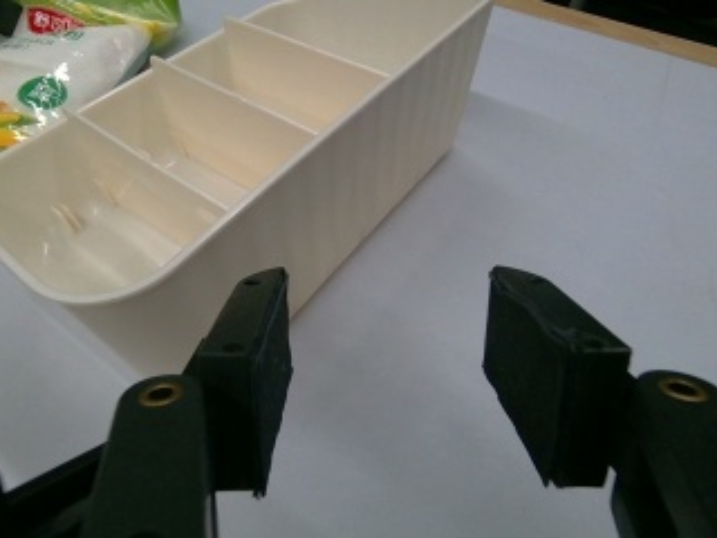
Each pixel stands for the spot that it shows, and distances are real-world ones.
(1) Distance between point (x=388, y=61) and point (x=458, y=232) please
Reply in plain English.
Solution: Estimated: 11.5 centimetres.
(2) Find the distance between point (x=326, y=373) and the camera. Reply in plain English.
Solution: Approximately 20.4 centimetres.
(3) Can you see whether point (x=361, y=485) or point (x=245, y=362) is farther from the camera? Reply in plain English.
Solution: Point (x=361, y=485) is further.
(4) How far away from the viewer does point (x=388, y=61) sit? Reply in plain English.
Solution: It's about 29.0 centimetres away.
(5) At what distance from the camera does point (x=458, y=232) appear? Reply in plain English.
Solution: 25.3 centimetres, roughly.
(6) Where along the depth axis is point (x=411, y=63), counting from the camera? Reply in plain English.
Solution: Depth: 17.9 centimetres.
